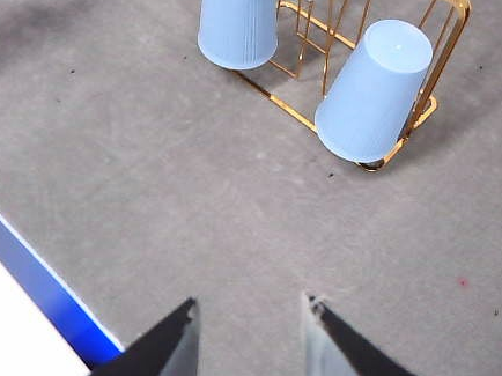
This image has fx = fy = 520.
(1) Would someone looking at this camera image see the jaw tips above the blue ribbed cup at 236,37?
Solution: No.
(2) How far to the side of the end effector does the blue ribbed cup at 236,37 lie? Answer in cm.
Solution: Close to 2.1cm to the left.
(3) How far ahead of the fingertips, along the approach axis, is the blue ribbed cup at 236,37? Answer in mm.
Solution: The blue ribbed cup at 236,37: 404mm.
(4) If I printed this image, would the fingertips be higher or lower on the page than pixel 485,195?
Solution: The fingertips are lower in the image.
